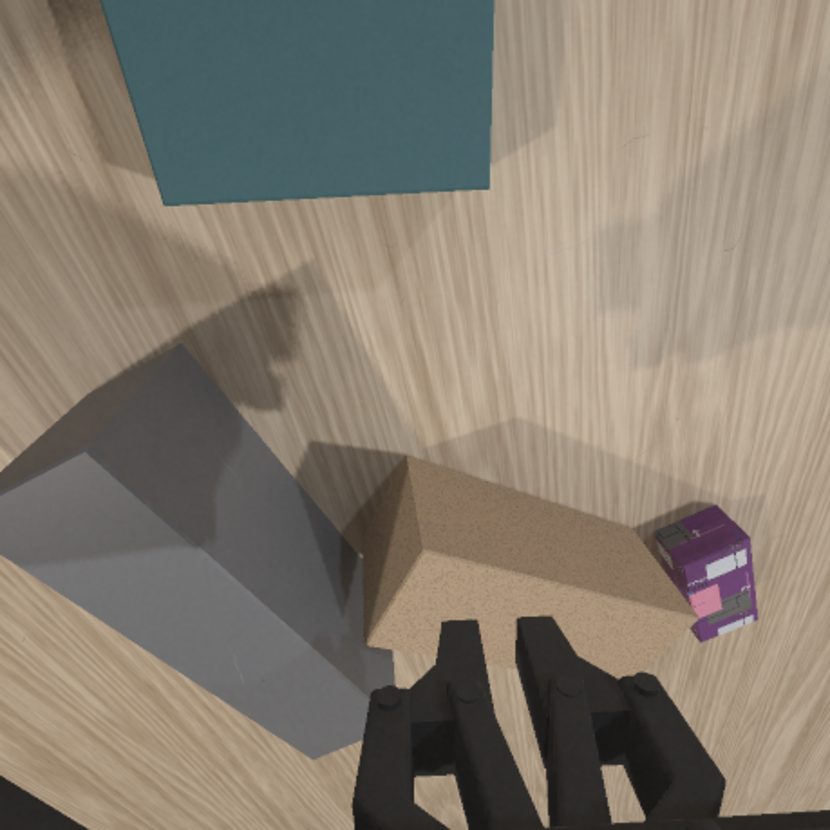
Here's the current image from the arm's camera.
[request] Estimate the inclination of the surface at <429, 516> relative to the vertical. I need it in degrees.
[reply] 0°.
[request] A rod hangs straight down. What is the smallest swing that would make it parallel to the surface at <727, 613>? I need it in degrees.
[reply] 90°.
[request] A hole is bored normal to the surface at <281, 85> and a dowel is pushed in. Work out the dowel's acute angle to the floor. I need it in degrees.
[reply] 90°.
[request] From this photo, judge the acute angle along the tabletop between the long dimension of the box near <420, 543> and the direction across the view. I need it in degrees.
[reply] 25°.
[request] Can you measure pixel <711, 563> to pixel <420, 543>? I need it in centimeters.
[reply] 17 cm.
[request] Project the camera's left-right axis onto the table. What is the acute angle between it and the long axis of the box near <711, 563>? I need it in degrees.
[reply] 63°.
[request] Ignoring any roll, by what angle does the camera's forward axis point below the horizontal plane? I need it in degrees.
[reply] 61°.
